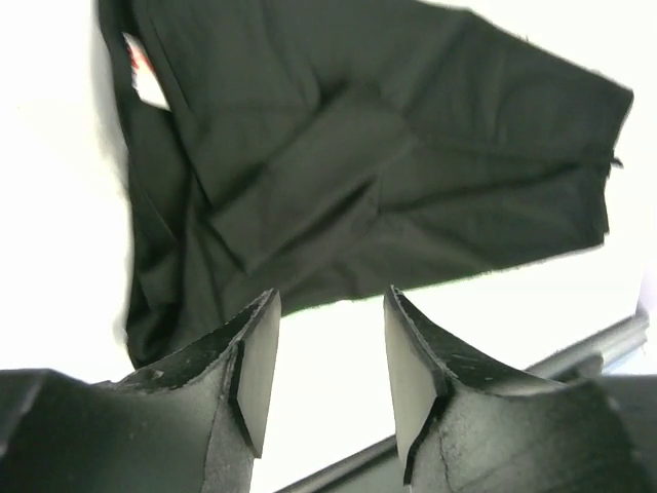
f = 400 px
**Could you estimate how far the spot at pixel (91, 286) is from the camera? No need to be exact.**
22 centimeters from the camera.

**What's the depth of the spot at pixel (631, 281) in this frame? No need to be exact.**
The spot at pixel (631, 281) sits about 66 centimeters away.

**How far does the camera sit from the spot at pixel (340, 337)? No need to be exact.**
The depth is 33 centimeters.

